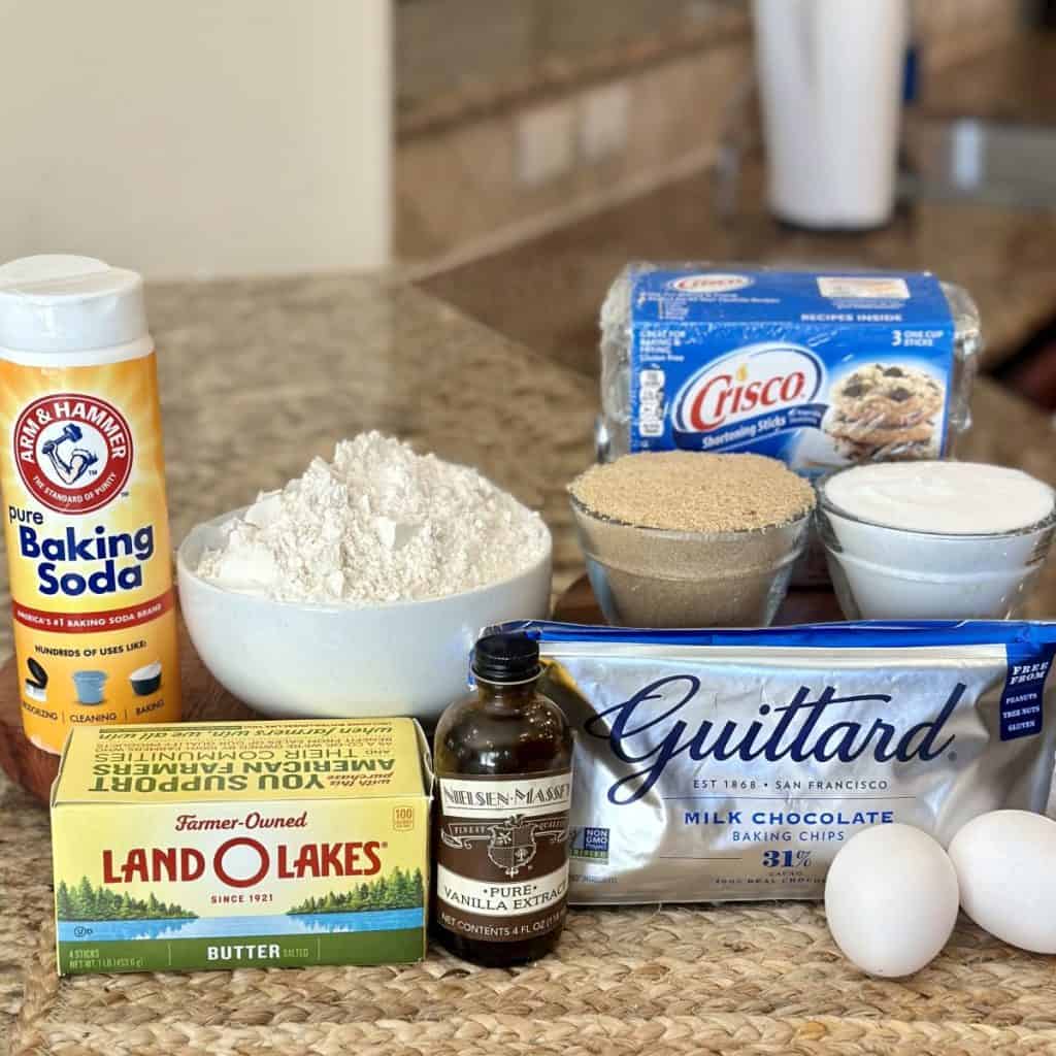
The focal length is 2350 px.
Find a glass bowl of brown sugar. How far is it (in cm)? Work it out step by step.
Location: (691, 537)
Edge pixels: (579, 539), (806, 535)
Size in the image = sqrt((806 - 579)^2 + (539 - 535)^2) = 227 px
Physical size: about 8.6 cm
Depth = focal length * physical size / size in the image = 2350 * 8.6 / 227 = 89.0 cm
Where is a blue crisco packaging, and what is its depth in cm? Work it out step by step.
Location: (787, 364)
Edge pixels: (603, 361), (974, 367)
Size in the image = sqrt((974 - 603)^2 + (367 - 361)^2) = 371 px
Physical size: about 15.1 cm
Depth = focal length * physical size / size in the image = 2350 * 15.1 / 371 = 95.6 cm
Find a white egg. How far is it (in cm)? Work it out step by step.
Location: (891, 899)
Edge pixels: (888, 976), (893, 825)
Size in the image = sqrt((893 - 888)^2 + (976 - 825)^2) = 151 px
Physical size: about 5.0 cm
Depth = focal length * physical size / size in the image = 2350 * 5.0 / 151 = 77.8 cm
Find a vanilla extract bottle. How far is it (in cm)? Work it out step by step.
Location: (502, 811)
Edge pixels: (496, 966), (506, 633)
Size in the image = sqrt((506 - 496)^2 + (966 - 633)^2) = 333 px
Physical size: about 11.1 cm
Depth = focal length * physical size / size in the image = 2350 * 11.1 / 333 = 78.3 cm
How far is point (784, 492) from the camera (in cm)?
89.8
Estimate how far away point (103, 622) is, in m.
0.845
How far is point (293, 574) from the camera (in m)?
0.834
